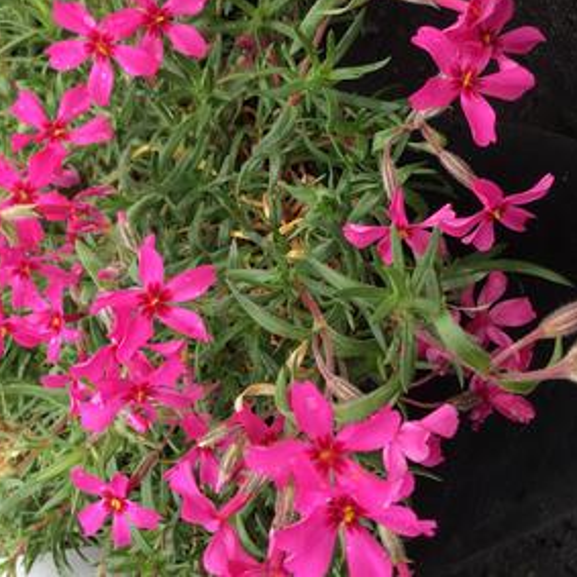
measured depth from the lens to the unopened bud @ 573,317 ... 0.234 meters.
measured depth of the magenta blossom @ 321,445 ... 0.235 meters.
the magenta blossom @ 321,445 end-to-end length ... 0.024 meters.
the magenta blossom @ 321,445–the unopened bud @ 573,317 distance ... 0.043 meters.
